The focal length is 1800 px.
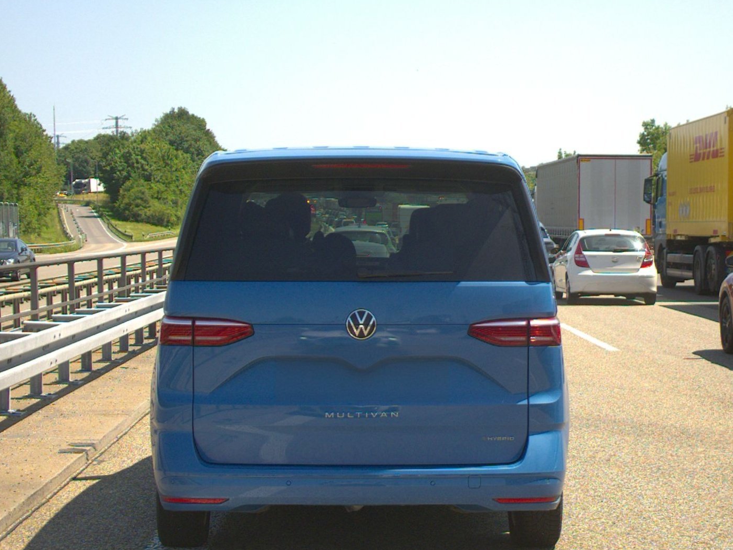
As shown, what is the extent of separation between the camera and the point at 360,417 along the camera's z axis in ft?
25.3

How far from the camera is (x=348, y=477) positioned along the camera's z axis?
25.2ft

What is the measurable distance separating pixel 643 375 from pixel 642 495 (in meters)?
8.38

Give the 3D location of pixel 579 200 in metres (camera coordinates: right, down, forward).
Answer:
(7.73, -2.70, 65.22)

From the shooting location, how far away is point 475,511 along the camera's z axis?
7.65 m

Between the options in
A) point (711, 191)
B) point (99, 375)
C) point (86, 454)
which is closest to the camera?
point (86, 454)

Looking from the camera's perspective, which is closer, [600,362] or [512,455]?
[512,455]

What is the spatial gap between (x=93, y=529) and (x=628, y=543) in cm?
268

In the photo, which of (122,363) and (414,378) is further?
(122,363)

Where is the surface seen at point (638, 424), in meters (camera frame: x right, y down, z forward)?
(2.08, 1.14, 13.76)

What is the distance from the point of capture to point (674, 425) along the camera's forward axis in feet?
45.1

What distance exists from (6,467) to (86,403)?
373cm

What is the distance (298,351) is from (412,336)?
0.49 meters

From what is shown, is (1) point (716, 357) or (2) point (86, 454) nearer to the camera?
(2) point (86, 454)

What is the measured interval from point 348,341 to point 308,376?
309 mm

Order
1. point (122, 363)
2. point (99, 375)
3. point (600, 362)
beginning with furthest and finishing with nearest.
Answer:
point (600, 362)
point (122, 363)
point (99, 375)

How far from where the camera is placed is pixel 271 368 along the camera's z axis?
25.5ft

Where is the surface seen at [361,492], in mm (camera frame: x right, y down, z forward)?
(-21, 915, 7628)

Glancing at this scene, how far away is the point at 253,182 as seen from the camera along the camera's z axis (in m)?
7.80

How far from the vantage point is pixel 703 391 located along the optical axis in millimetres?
16548

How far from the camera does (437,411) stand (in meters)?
7.70

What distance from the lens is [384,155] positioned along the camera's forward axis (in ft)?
26.3

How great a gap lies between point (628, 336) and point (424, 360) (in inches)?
685
